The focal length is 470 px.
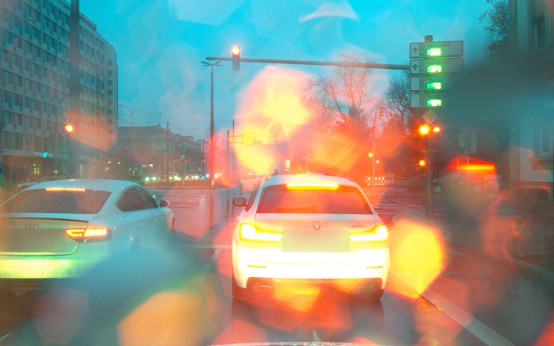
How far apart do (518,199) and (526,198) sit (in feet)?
1.41

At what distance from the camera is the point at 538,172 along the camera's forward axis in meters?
16.9

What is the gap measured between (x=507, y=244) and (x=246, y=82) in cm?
6128

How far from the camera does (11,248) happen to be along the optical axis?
4.95m

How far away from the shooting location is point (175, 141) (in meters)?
48.4

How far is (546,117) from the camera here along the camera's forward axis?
16.7 m

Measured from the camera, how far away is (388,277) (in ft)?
15.8

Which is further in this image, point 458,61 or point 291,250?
point 458,61

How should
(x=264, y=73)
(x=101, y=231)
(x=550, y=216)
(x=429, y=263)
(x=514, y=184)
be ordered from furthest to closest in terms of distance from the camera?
(x=264, y=73) → (x=514, y=184) → (x=550, y=216) → (x=101, y=231) → (x=429, y=263)

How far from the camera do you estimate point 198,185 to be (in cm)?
4450

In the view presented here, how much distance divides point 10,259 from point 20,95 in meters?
77.3

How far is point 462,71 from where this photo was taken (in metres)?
16.1

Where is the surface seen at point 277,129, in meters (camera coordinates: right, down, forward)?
(-0.63, -5.78, 69.38)

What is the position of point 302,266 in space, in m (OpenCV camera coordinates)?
(0.21, 0.95, 4.79)

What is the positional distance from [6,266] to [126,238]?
4.05 feet

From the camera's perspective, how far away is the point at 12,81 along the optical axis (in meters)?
69.6

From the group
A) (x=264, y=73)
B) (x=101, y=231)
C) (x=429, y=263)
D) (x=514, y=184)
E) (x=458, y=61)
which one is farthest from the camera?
(x=264, y=73)

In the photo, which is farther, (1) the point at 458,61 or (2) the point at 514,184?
(2) the point at 514,184

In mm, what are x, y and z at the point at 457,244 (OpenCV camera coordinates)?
(3878, 1557, 10279)

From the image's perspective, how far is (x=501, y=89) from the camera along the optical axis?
15655 millimetres

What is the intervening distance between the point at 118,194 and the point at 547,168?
15494mm

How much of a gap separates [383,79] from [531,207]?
23.4ft

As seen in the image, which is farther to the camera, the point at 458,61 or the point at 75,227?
the point at 458,61
